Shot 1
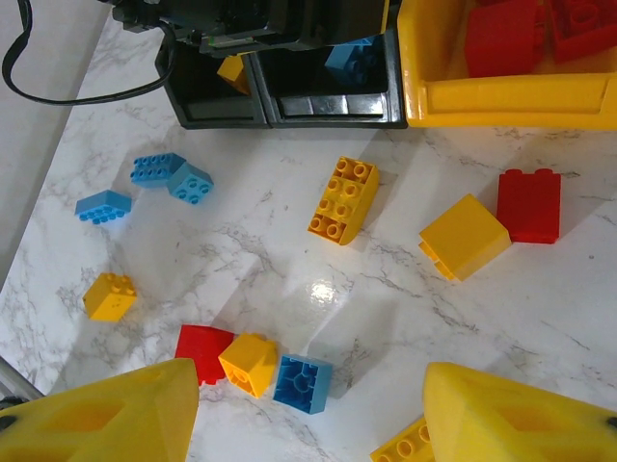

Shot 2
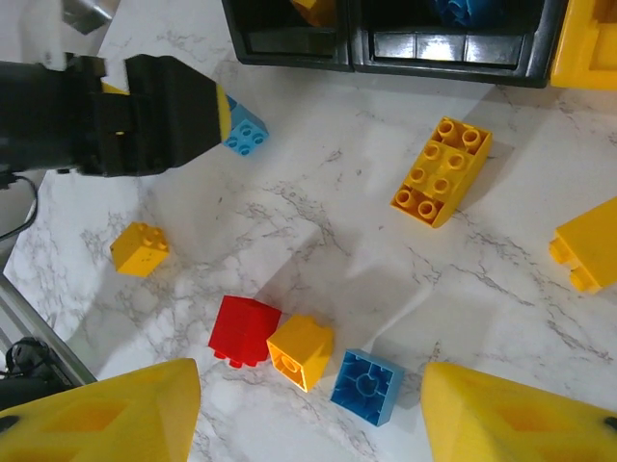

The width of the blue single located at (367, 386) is 35 mm.
